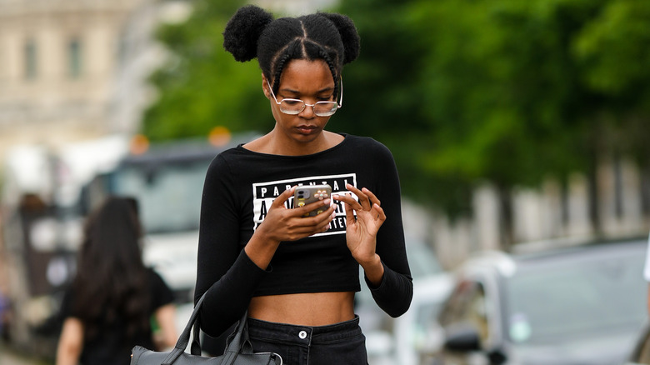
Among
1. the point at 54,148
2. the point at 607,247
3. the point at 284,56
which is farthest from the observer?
the point at 54,148

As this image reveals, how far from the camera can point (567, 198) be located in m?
74.1

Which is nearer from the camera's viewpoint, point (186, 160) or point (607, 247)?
point (607, 247)

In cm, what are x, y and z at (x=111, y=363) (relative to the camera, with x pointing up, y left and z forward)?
(-81, 96, 1009)

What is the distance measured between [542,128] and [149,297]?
2520 centimetres

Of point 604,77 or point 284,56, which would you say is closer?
point 284,56

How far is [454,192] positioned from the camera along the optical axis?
5871cm

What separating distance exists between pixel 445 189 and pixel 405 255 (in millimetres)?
51739

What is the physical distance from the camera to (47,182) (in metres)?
37.0

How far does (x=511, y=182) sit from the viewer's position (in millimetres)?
44145

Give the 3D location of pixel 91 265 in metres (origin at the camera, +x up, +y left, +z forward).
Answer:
(-0.38, 1.07, 10.31)

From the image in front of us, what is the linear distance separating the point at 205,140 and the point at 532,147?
31.5 m

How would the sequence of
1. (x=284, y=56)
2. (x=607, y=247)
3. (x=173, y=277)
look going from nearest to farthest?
(x=284, y=56) → (x=607, y=247) → (x=173, y=277)

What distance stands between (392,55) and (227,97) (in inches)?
517

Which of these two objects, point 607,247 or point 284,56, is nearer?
point 284,56

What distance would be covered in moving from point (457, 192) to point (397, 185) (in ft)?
172

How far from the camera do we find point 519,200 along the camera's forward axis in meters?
77.9

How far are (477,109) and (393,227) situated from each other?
3316cm

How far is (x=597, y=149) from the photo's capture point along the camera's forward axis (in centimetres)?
3940

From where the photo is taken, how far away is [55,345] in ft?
112

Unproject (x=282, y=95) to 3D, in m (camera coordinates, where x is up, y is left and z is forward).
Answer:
(0.24, 0.12, 6.17)

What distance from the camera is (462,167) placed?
4211 centimetres

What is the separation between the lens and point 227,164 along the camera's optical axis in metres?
6.34
